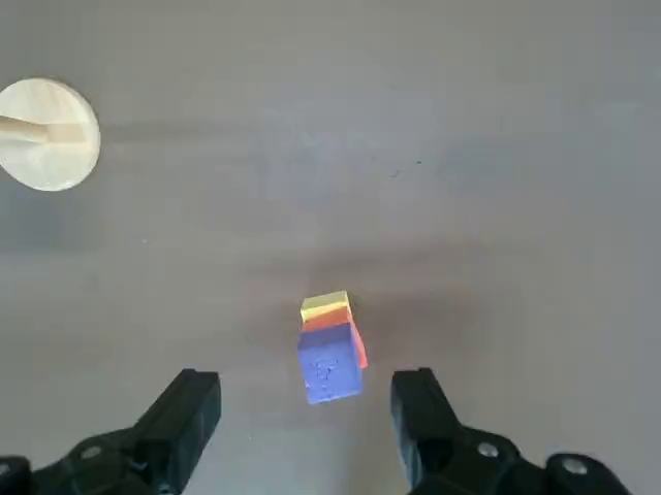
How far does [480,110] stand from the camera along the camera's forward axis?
53.4 centimetres

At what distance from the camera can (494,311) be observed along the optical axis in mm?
577

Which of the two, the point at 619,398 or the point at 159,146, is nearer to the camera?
the point at 159,146

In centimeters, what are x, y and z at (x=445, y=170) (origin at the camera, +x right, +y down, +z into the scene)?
(15.3, -11.1, 54.7)

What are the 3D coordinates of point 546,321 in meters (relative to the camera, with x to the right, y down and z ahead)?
(0.311, 0.101, 0.578)

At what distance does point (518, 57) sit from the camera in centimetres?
52.3

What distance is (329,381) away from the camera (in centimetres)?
40.0

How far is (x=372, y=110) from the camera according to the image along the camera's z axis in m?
0.536

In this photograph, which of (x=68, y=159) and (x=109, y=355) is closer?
(x=68, y=159)

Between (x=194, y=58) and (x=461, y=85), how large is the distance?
357 mm

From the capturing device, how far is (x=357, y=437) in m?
0.612

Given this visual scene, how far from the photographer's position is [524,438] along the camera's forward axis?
0.609 m

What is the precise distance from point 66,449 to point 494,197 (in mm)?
754

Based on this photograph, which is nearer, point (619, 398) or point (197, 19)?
point (197, 19)

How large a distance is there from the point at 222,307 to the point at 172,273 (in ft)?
0.283

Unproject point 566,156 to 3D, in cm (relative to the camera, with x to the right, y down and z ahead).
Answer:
(31.8, -13.1, 54.2)

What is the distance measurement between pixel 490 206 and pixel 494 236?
4.3cm

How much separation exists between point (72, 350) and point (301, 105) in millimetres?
495

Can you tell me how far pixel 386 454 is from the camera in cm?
61.6

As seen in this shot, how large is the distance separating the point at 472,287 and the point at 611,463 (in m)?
0.363

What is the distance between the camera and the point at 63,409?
24.13 inches
